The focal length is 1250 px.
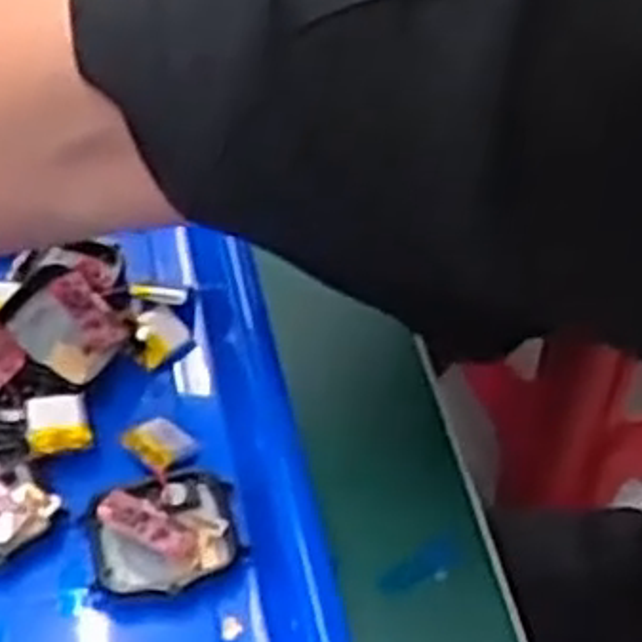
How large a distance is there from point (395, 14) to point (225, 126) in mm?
48

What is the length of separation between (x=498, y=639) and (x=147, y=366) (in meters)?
0.143

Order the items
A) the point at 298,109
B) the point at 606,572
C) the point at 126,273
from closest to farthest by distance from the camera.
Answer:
1. the point at 298,109
2. the point at 126,273
3. the point at 606,572

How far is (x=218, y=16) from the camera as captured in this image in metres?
0.298

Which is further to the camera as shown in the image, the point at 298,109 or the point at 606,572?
the point at 606,572

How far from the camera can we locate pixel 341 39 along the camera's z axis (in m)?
0.284

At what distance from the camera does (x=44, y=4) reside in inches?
12.39

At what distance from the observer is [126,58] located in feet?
0.995

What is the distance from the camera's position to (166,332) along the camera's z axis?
0.437 m

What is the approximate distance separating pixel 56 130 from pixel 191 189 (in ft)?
0.146

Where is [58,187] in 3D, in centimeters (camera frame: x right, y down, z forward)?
(-7.2, -3.6, 33.7)

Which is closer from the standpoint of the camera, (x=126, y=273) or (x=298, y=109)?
(x=298, y=109)

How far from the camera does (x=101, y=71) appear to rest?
305mm

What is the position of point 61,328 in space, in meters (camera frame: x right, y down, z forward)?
(-0.088, 0.003, 0.422)

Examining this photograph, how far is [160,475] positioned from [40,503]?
3.8 cm

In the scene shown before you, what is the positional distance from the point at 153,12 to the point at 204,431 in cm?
15.9

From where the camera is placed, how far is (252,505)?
1.318ft

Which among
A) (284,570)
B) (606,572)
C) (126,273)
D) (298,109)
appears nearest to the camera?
(298,109)

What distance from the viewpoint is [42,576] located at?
38.3 centimetres

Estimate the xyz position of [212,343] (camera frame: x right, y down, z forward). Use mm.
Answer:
(-38, 8, 435)

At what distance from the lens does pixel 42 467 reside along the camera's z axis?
1.297 feet
